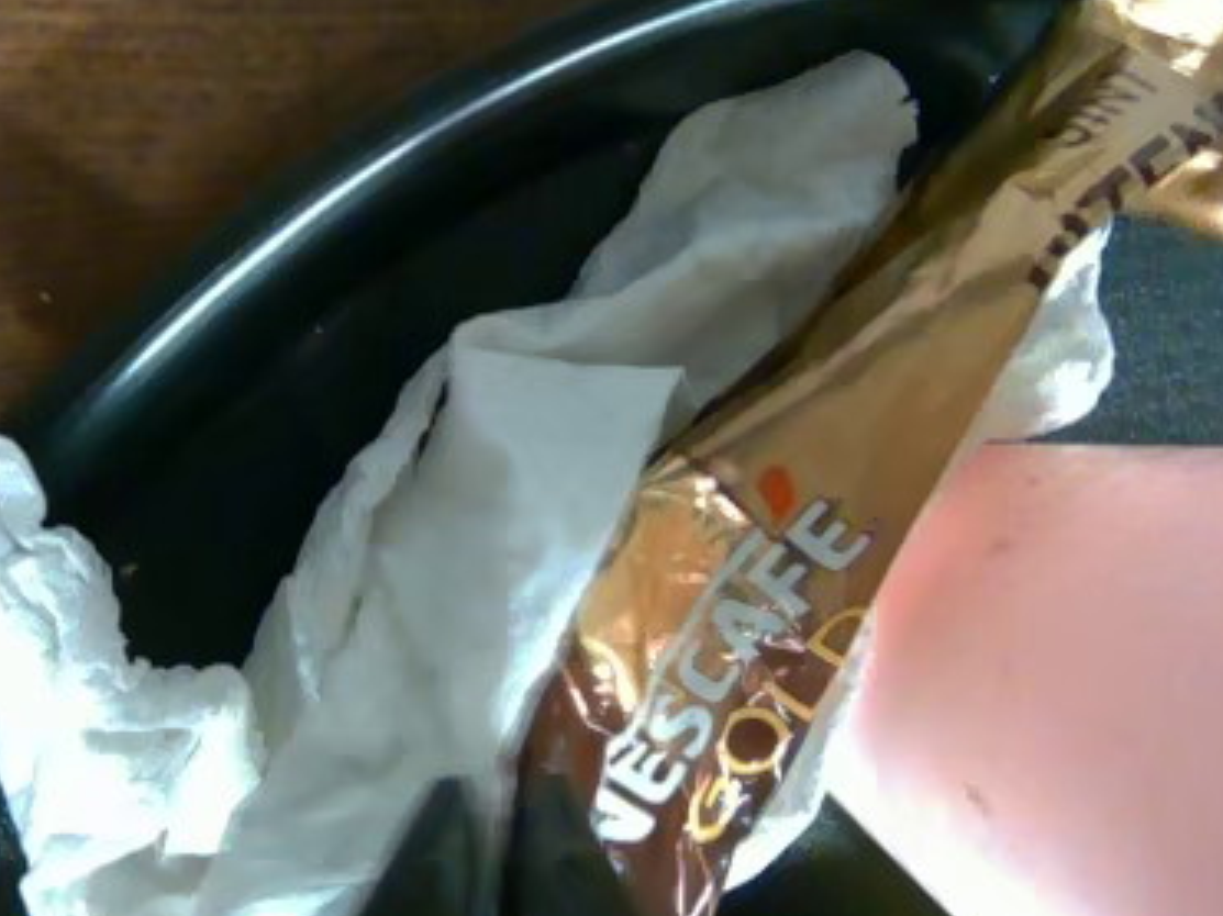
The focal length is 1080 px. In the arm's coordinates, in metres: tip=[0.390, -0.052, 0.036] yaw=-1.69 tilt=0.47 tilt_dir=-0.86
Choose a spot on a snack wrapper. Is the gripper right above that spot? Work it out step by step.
Snack wrapper: at (1142, 126)
Where the gripper would land: (384, 674)
Gap right in the image ≈ 0.084 m
Gap up in the image ≈ 0.071 m
Image right, in the arm's axes = (cos(yaw), sin(yaw)) = (cos(-1.69), sin(-1.69)) = (-0.119, -0.993)
Image up, in the arm's axes = (-sin(yaw), cos(yaw)) = (0.993, -0.119)
Move = gap right × image right + gap up × image up = 0.084 × (-0.119, -0.993) + 0.071 × (0.993, -0.119) = (0.061, -0.092) m
Target = tip + move = (0.390, -0.052) + (0.061, -0.092) = (0.451, -0.144) m
Length of the move = √(0.061² + (-0.092)²) = 0.110 m
Lined up (within 0.02 m)? 0.110 ≥ 0.02, so no
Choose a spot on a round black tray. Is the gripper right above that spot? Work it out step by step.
Round black tray: at (436, 222)
Where the gripper would land: (384, 674)
Gap right in the image ≈ 0.004 m
Gap up in the image ≈ 0.058 m
Image right, in the arm's axes = (cos(yaw), sin(yaw)) = (cos(-1.69), sin(-1.69)) = (-0.119, -0.993)
Image up, in the arm's axes = (-sin(yaw), cos(yaw)) = (0.993, -0.119)
Move = gap right × image right + gap up × image up = 0.004 × (-0.119, -0.993) + 0.058 × (0.993, -0.119) = (0.057, -0.011) m
Target = tip + move = (0.390, -0.052) + (0.057, -0.011) = (0.447, -0.063) m
Length of the move = √(0.057² + (-0.011)²) = 0.058 m
Lined up (within 0.02 m)? 0.058 ≥ 0.02, so no
